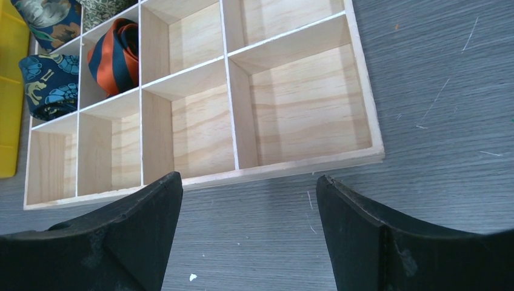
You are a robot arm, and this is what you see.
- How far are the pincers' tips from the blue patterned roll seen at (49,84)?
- Approx. 33.0 centimetres.
